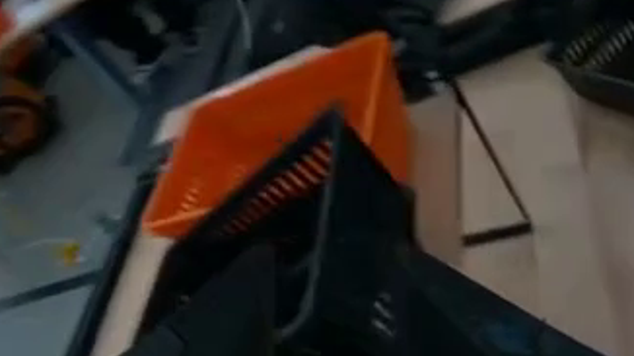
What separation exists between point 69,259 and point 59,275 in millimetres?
79

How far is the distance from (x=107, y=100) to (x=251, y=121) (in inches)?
137.05

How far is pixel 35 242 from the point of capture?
289.6cm

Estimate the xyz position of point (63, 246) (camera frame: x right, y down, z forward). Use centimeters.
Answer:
(-112.3, 30.0, 272.3)

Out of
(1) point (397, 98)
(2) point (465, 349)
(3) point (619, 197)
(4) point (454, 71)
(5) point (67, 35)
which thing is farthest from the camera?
(5) point (67, 35)

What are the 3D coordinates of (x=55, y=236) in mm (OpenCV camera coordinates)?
(-1208, 268, 2838)

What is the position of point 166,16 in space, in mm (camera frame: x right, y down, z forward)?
(-829, -883, 3393)

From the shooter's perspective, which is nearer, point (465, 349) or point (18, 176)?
point (465, 349)

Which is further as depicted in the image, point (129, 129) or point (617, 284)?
point (129, 129)

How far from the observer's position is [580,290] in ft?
1.45

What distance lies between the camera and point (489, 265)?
49.4cm

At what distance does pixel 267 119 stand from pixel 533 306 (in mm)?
229

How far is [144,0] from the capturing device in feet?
10.98

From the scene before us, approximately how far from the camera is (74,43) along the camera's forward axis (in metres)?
3.00

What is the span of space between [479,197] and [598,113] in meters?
0.12

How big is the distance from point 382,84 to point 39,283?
8.532 feet

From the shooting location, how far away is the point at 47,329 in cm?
234.7

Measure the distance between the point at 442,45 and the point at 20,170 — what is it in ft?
11.58

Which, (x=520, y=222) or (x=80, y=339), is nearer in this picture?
(x=520, y=222)

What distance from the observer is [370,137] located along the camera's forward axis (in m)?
0.33

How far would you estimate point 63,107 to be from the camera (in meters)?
3.99

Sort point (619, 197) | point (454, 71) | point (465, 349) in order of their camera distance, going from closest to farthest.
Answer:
point (465, 349)
point (619, 197)
point (454, 71)

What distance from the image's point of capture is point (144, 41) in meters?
3.37
